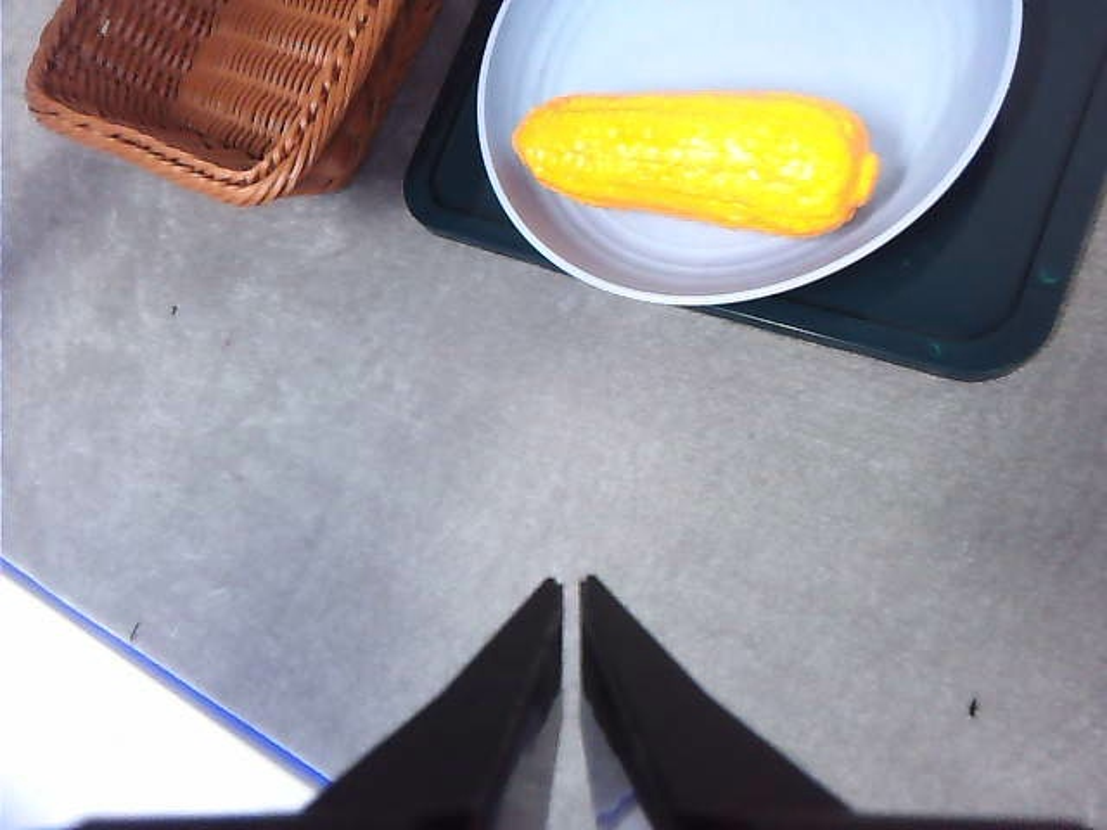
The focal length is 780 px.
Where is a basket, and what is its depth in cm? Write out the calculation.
Pixel: (255, 102)
Endpoints: (28, 102), (390, 102)
Span in pixels = 390 - 28 = 362 px
Physical span ≈ 17.8 cm
Depth = focal length · physical span / span in pixels = 780 · 17.8 / 362 = 38.4 cm
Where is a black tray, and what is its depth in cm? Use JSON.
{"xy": [955, 301], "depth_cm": 27.1}
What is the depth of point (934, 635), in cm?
25.4
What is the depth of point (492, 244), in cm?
33.8
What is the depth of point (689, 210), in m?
0.28
